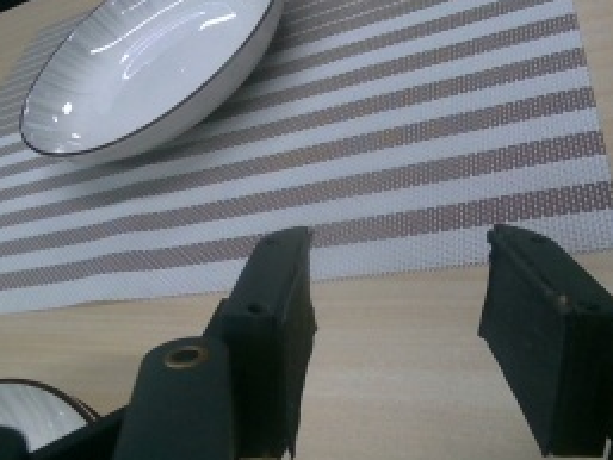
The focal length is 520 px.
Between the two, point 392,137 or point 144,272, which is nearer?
point 392,137

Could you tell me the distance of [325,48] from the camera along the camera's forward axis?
28.3cm

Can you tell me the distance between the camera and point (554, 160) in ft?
0.590

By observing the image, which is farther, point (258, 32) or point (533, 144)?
point (258, 32)

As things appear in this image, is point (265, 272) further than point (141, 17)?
No

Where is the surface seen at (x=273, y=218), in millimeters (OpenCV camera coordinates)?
(-14, -5, 230)

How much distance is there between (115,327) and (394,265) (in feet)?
0.431

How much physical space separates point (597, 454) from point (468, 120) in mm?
159

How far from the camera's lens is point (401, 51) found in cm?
25.2

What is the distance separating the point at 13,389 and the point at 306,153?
0.146m

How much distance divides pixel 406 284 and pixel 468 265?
0.074ft

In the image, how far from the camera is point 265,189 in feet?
0.794

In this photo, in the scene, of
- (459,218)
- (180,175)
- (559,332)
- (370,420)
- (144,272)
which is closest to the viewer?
(559,332)

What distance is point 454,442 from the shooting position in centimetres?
14.7

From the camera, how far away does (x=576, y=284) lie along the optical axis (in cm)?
7.4

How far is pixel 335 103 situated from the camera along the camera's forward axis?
0.830 ft

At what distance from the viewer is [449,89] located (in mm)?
223

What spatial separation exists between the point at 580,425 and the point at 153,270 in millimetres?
207

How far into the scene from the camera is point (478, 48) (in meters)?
0.229

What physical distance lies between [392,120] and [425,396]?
0.123 m

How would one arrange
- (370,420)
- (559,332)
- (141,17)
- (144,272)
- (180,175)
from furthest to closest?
(141,17), (180,175), (144,272), (370,420), (559,332)

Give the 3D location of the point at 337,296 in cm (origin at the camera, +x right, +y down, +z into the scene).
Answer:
(1.2, 2.5, 19.3)

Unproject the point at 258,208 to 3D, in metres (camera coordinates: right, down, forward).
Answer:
(-0.021, -0.010, 0.238)
